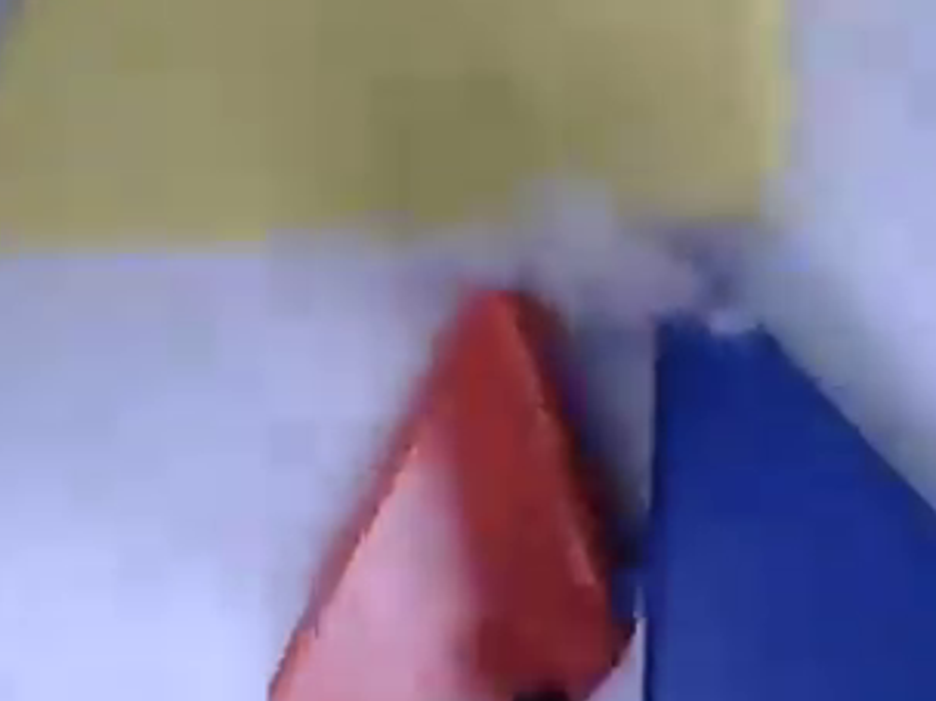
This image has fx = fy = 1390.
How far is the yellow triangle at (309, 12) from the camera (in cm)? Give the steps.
Real size ≈ 5.6 cm
Endpoints: (20, 12), (783, 12)
Size in the image = 783 − 20 = 763 px
Depth = focal length × real size ÷ size in the image = 1390 × 5.6 ÷ 763 = 10.2 cm
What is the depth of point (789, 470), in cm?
10.2
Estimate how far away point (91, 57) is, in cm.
10.2
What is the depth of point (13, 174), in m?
0.109
